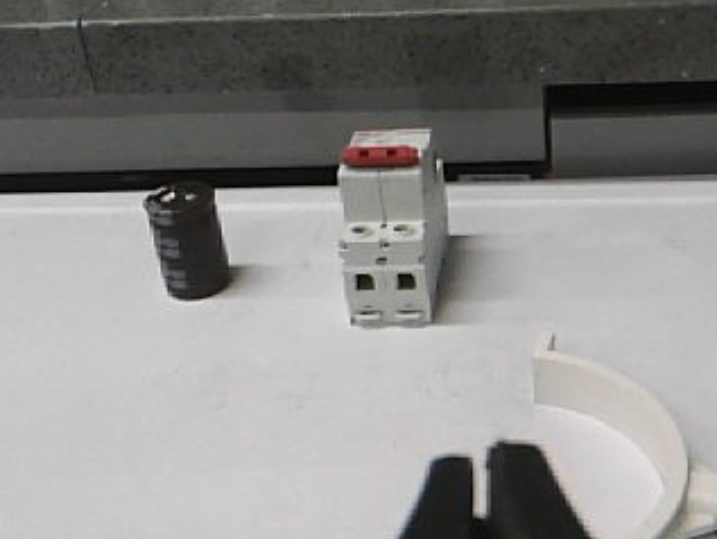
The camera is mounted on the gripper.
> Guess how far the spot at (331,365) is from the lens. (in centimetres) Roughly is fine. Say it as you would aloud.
Forty-six centimetres
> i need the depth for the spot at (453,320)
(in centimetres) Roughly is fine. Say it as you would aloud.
Forty-seven centimetres
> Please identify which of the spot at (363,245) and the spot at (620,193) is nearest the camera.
The spot at (363,245)
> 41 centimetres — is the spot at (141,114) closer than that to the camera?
Nope
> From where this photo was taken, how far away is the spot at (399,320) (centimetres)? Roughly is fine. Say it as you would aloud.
Forty-seven centimetres
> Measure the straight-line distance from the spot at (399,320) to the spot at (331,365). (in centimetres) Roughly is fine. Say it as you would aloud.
Four centimetres
